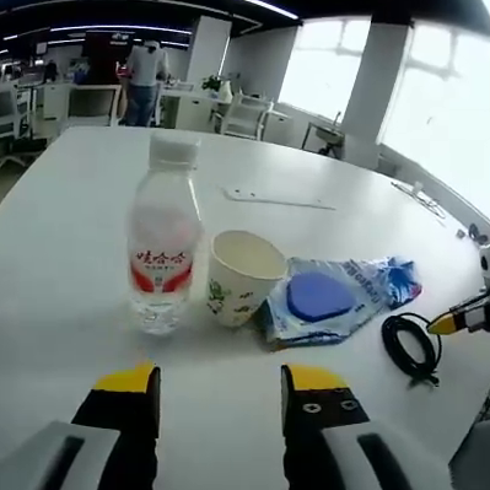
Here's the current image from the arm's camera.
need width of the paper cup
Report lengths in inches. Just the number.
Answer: 3.4
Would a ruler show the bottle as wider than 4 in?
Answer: No
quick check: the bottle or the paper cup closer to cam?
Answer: bottle
